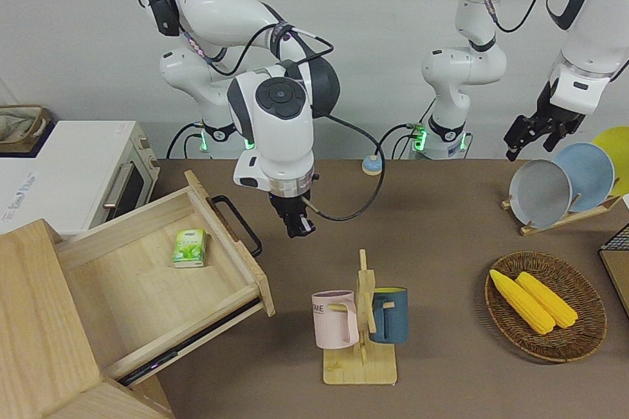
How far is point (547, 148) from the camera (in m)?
0.81
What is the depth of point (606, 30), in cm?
54.9
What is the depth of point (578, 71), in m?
0.61
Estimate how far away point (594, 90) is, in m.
0.60
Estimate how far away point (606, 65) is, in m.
0.59
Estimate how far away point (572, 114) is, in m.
0.67
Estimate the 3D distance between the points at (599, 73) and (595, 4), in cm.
9.8
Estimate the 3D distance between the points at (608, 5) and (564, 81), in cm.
10.7
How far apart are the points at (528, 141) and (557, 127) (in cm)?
5.9
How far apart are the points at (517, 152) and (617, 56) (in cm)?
22.0
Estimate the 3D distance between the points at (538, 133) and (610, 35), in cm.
19.6
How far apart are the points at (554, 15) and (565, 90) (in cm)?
12.7
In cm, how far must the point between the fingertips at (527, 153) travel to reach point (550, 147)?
4.6
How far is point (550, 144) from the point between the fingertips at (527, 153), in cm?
4.7
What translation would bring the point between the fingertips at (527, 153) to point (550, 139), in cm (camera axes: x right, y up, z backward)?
4.2, 2.6, 0.8
